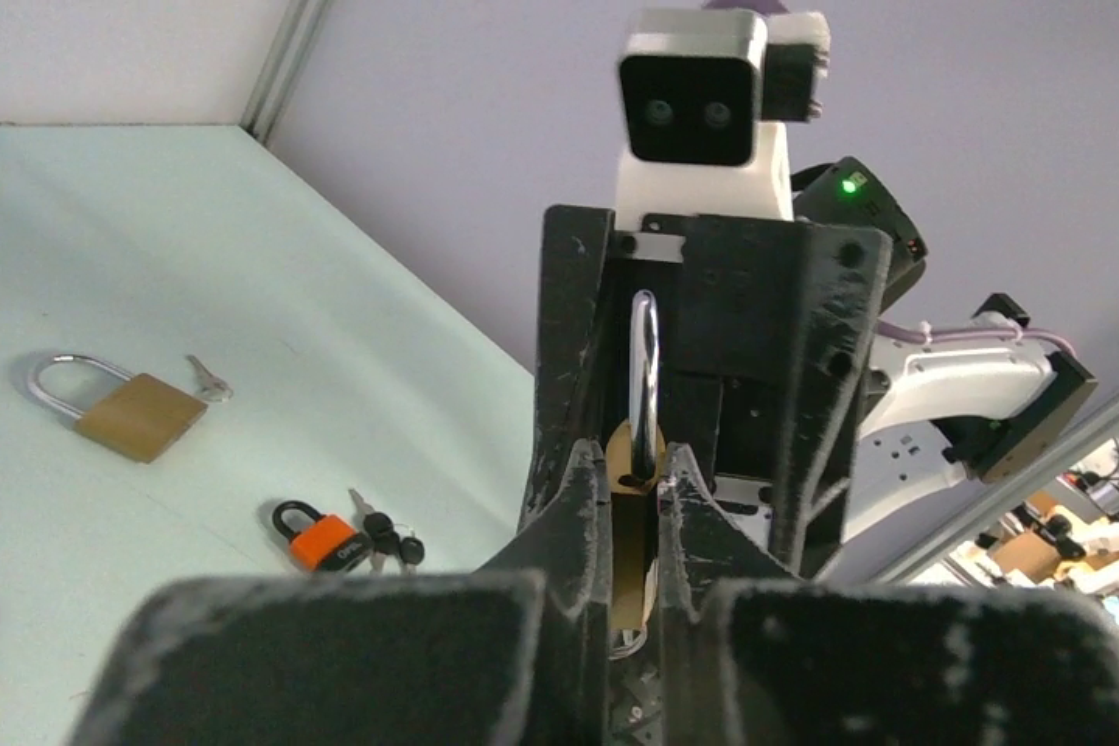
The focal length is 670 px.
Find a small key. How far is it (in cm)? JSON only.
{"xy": [409, 547], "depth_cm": 54.3}
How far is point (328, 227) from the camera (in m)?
0.805
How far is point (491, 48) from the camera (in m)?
0.786
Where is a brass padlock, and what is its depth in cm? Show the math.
Pixel: (139, 420)
Opposite edges: (35, 367), (180, 436)
Apparent size = sqrt((180 - 35)**2 + (436 - 367)**2) = 161 px
Actual size ~ 10.6 cm
Distance = focal length * actual size / apparent size = 670 * 10.6 / 161 = 44.1 cm
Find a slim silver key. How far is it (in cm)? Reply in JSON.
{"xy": [212, 392], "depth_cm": 53.8}
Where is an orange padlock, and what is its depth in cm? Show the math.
Pixel: (331, 547)
Opposite edges: (272, 521), (362, 559)
Apparent size = sqrt((362 - 272)**2 + (559 - 521)**2) = 98 px
Actual size ~ 7.0 cm
Distance = focal length * actual size / apparent size = 670 * 7.0 / 98 = 47.9 cm
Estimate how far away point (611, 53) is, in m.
0.757
